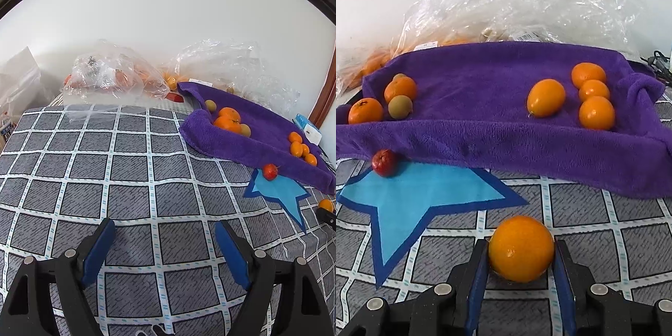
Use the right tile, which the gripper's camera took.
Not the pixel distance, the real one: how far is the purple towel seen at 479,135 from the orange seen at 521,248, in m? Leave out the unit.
0.082
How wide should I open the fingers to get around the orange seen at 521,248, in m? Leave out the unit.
0.031
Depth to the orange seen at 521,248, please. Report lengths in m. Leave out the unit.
0.101
